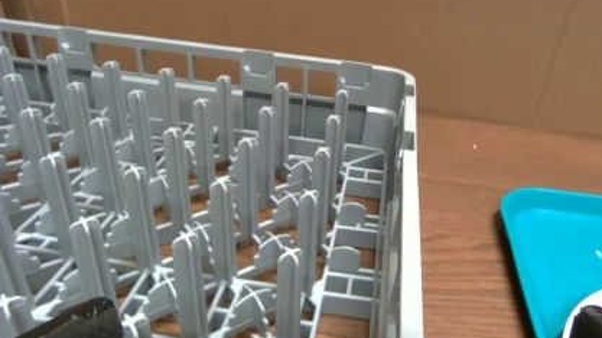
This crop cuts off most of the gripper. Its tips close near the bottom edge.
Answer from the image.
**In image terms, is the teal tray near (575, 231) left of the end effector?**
Nope.

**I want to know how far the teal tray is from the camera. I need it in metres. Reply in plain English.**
About 0.416 m.

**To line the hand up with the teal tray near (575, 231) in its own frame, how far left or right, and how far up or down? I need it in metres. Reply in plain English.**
Shift 0.203 m right and 0.169 m down.

